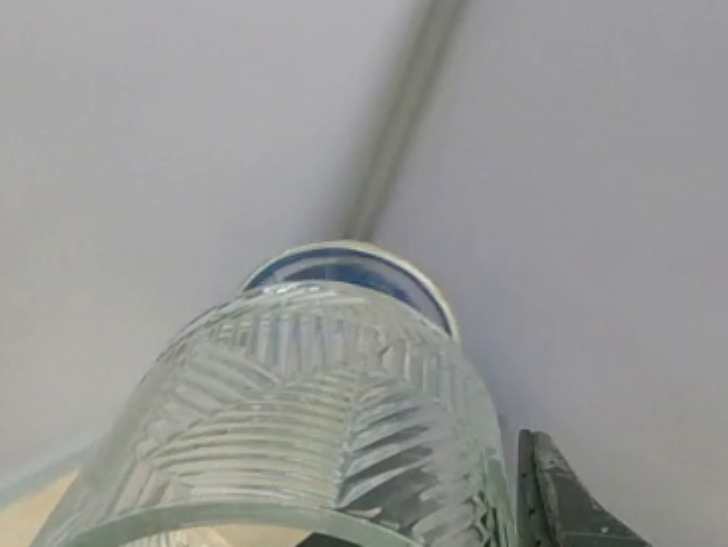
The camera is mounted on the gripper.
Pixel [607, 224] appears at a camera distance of 0.883 m.
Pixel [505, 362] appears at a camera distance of 1.009 m.
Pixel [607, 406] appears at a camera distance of 0.941 m.
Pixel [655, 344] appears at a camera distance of 0.887 m.
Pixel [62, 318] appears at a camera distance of 0.762 m.
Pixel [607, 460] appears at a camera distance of 0.959 m.
